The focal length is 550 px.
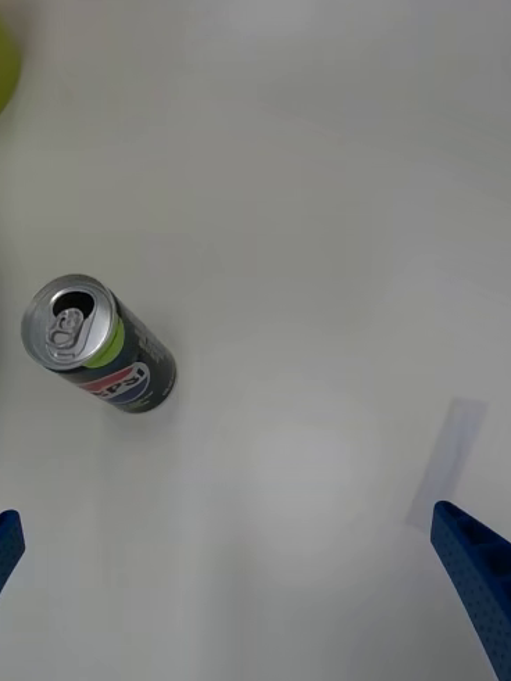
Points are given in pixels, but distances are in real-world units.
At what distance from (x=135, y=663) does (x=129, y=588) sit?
0.04m

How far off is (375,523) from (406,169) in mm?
240

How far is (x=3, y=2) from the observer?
527mm

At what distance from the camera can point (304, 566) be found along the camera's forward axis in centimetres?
31.3

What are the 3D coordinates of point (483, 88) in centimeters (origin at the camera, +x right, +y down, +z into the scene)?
(16.2, -18.0, 40.3)

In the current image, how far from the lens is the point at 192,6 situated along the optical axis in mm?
479

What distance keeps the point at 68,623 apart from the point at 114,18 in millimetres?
491

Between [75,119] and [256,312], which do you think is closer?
[256,312]

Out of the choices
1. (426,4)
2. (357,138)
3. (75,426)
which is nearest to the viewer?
(75,426)

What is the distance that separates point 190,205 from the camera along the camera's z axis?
16.12 inches

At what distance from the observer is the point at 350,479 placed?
0.33 meters

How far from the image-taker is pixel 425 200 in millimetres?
379

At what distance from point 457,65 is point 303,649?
0.41m

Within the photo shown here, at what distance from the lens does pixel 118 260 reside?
15.92 inches

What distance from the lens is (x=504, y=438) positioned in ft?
1.05

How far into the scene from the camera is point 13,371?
15.28 inches

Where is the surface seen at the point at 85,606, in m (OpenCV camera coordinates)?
(-0.105, 0.165, 0.324)

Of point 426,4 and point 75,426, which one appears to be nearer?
point 75,426

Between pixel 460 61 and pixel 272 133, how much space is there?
0.14m

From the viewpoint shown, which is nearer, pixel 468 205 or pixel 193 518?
pixel 193 518

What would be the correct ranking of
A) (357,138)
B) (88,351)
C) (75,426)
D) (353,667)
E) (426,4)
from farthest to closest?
(426,4) > (357,138) > (75,426) > (353,667) > (88,351)

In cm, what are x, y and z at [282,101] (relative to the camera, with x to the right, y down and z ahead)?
(2.0, -18.2, 42.7)

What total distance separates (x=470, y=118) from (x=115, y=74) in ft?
0.94
